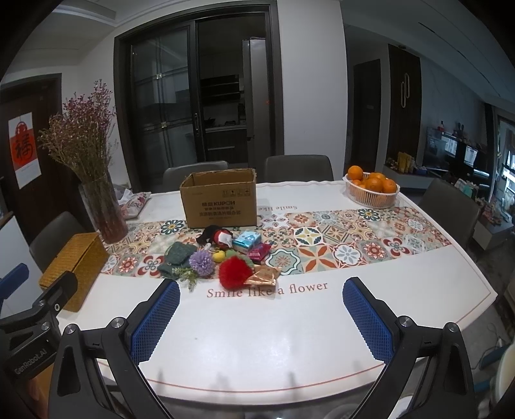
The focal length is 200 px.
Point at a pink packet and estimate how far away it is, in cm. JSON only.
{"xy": [259, 251], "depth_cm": 49.3}
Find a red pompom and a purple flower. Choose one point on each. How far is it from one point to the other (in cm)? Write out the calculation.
Red pompom: at (234, 274), depth ~ 40.9 cm
Purple flower: at (201, 263), depth ~ 44.0 cm
Difference across the image ~ 8.3 cm
Depth difference = 44.0 - 40.9 = 3.1 cm
Distance = sqrt(difference across the image**2 + depth difference**2) = sqrt(8.3**2 + 3.1**2) = 8.9 cm
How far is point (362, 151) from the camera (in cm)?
283.3
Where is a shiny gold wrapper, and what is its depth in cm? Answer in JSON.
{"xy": [265, 276], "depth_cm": 41.7}
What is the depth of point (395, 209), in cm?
69.5
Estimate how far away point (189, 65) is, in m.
1.248
